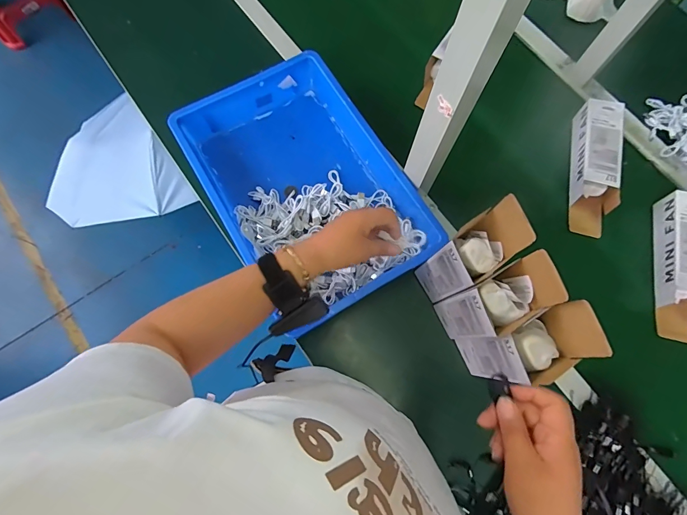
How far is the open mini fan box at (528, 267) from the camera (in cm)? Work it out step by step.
Edges: (446, 333), (559, 273)
Physical size ≈ 17.3 cm
Size in pixels = sqrt((559 - 446)^2 + (333 - 273)^2) = 128 px
Focal length ≈ 360 px
Depth = focal length * physical size / size in pixels = 360 * 17.3 / 128 = 48.7 cm
